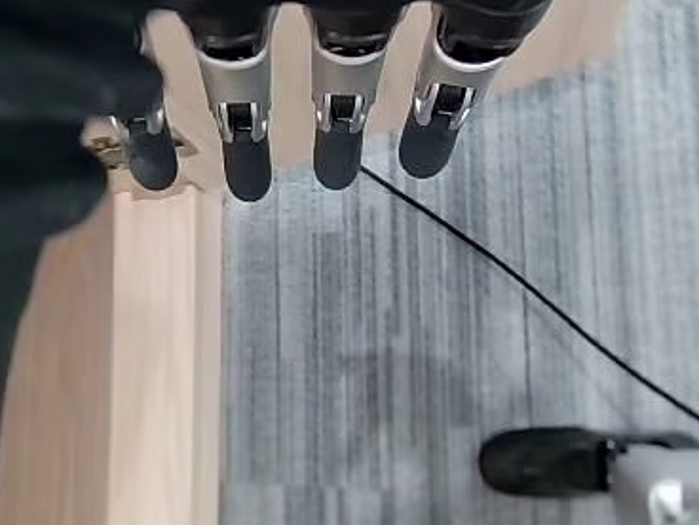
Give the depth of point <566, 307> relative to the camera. 0.635 metres
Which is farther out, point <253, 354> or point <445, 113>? point <253, 354>
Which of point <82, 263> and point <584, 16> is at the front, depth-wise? point <584, 16>
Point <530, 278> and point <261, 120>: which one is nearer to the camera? point <261, 120>
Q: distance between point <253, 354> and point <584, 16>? 0.438 metres
